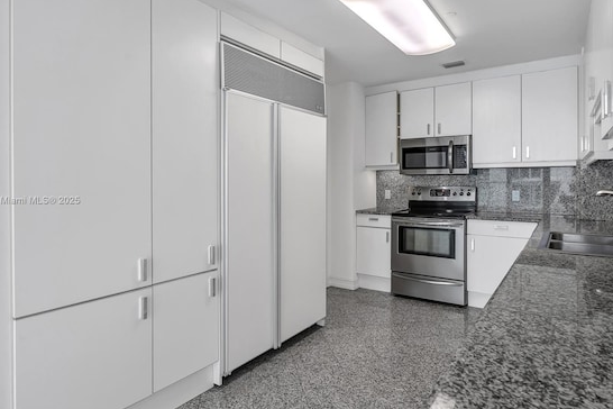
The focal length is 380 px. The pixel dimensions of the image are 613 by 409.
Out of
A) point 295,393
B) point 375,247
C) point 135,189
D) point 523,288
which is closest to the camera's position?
point 523,288

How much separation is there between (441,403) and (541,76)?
13.0ft

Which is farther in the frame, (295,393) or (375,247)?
(375,247)

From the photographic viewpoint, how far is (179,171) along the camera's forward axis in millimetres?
2036

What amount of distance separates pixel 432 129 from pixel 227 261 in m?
2.90

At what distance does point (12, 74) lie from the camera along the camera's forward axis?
4.63 ft

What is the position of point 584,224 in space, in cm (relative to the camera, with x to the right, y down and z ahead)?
(224, 16, 311)

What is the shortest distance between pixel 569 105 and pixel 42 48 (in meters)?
4.03

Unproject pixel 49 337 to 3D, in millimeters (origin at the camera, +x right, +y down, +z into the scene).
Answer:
(-1065, 552, 1533)

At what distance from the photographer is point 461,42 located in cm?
313

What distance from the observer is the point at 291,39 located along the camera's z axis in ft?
9.43

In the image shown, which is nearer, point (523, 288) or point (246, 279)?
point (523, 288)

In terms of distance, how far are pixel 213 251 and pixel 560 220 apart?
2.98 m

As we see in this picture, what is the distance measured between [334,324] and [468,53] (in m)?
2.70

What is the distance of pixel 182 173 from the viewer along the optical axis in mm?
2055

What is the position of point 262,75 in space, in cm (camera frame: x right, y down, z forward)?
(-30, -87, 253)

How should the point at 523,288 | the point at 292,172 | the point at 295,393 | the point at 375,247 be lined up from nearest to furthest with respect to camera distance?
the point at 523,288, the point at 295,393, the point at 292,172, the point at 375,247

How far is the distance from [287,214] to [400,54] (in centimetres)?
184

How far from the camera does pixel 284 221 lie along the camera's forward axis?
2744mm

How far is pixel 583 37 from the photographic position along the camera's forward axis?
300 centimetres

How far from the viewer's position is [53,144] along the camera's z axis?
1.53 m

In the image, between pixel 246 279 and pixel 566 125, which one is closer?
pixel 246 279

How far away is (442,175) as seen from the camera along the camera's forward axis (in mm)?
4411
